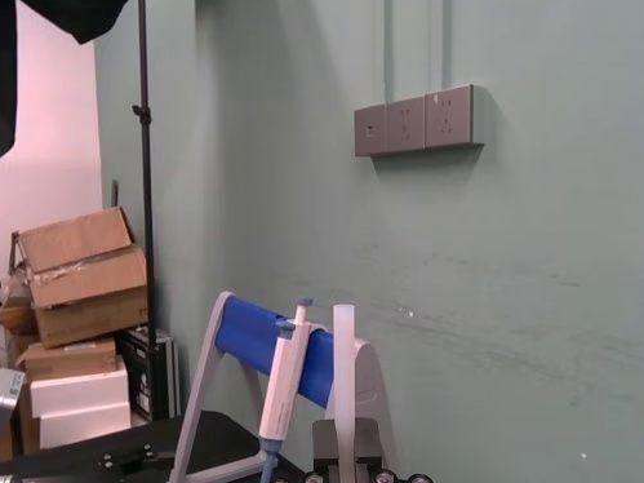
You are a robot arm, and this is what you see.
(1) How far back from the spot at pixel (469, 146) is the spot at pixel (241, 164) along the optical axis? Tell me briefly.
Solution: About 0.56 m.
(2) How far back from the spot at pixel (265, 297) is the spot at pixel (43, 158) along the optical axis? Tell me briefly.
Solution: About 1.06 m.
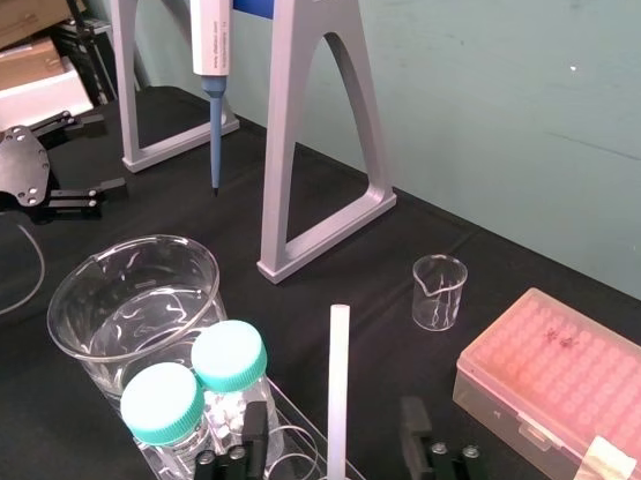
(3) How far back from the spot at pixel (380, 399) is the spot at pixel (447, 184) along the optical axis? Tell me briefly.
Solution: About 0.49 m.
